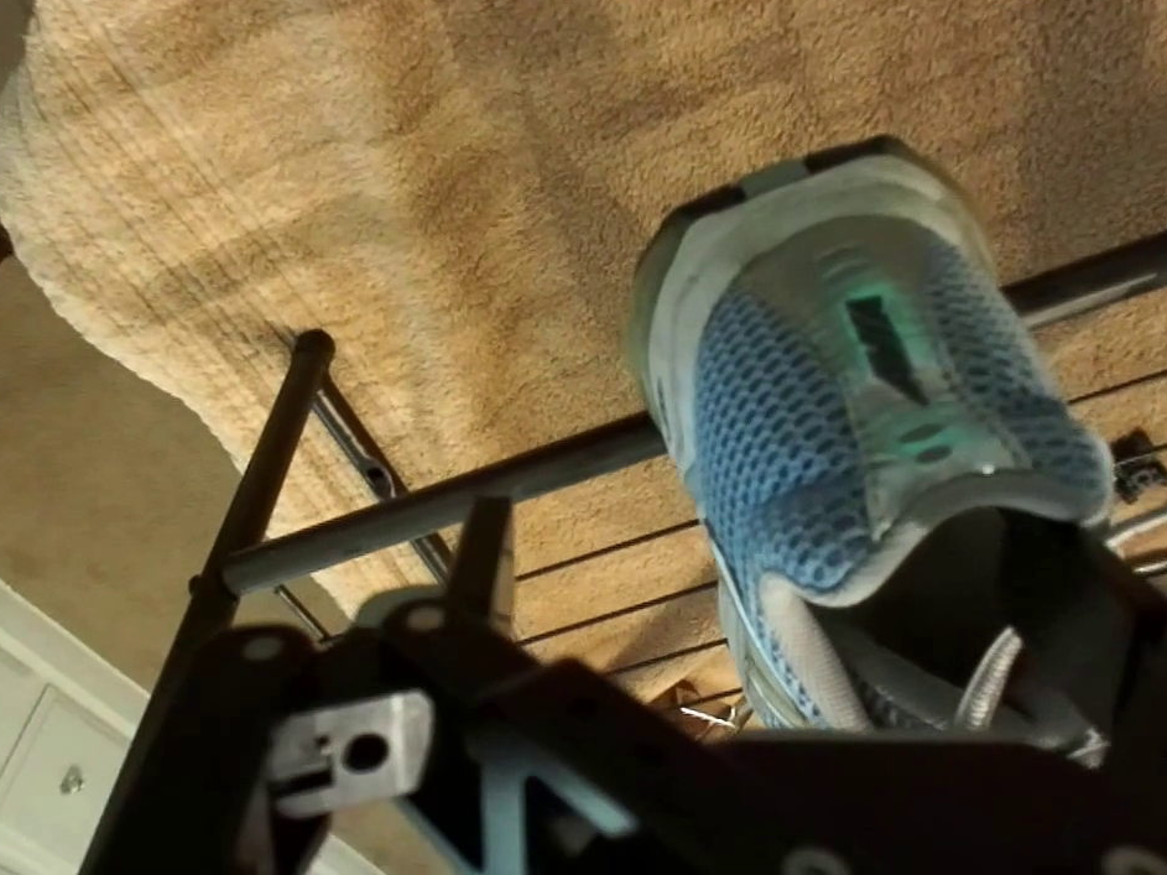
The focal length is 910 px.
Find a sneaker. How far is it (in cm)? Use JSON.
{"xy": [854, 396], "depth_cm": 15.2}
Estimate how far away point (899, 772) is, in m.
0.091
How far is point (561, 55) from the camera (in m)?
0.333
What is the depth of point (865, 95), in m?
0.347
